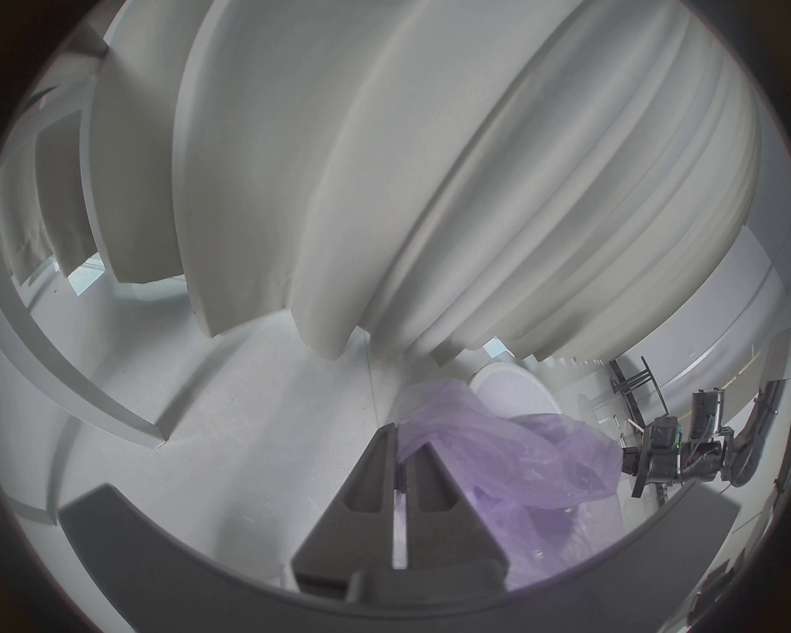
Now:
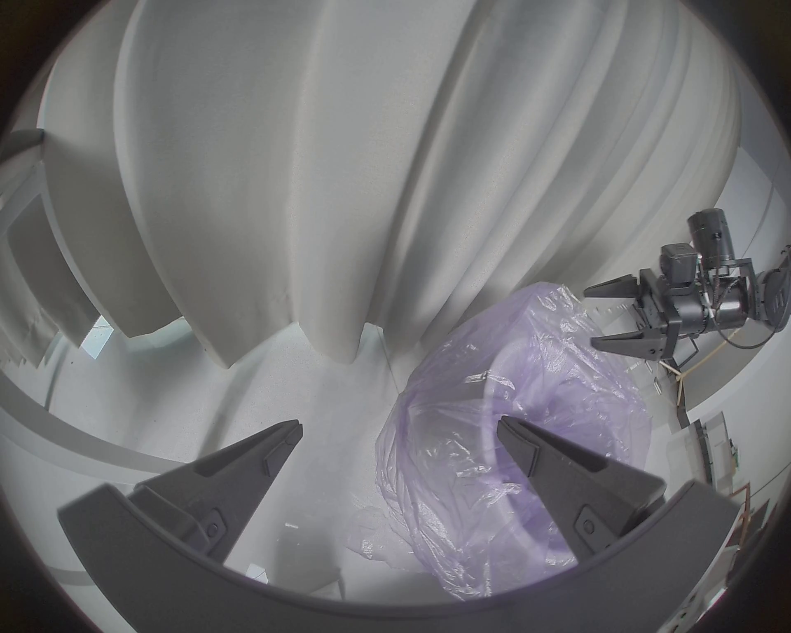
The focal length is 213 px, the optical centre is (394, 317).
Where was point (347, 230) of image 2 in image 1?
[367, 230]
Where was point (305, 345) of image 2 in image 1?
[292, 334]
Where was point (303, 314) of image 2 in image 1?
[298, 302]
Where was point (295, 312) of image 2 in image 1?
[290, 299]
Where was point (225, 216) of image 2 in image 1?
[255, 189]
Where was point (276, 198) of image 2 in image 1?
[306, 186]
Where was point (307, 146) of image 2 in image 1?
[351, 147]
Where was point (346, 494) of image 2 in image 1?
[302, 489]
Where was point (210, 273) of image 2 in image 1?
[224, 238]
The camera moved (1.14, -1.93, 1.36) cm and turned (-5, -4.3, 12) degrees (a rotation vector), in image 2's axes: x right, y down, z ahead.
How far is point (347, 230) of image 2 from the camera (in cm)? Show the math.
Match in image 1: (367, 230)
Lens distortion: small
Corrected for the turn = (367, 230) rotated by (5, 4.3, -12) degrees = (362, 215)
Parallax in x = 362 - 347 = 15 px
Pixels from centre = 362 - 394 = -32 px
Depth = (focal length · move right - pixels from centre · move ahead) / parallax = (213 · 1.14 - (-32) · 1.36) / 15 = (242.82 - (-43.52)) / 15 = 286.34 / 15 = 19.1 cm
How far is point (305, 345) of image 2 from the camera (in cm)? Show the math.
Match in image 1: (292, 334)
Lens distortion: small
Corrected for the turn = (292, 334) rotated by (5, 4.3, -12) degrees = (315, 334)
Parallax in y = 334 - 345 = -11 px
Pixels from centre = 334 - 317 = 17 px
Depth = (focal length · move down - pixels from centre · move ahead) / parallax = (213 · (-1.93) - 17 · 1.36) / (-11) = (-411.09 - 23.12) / (-11) = -434.21 / (-11) = 39.5 cm
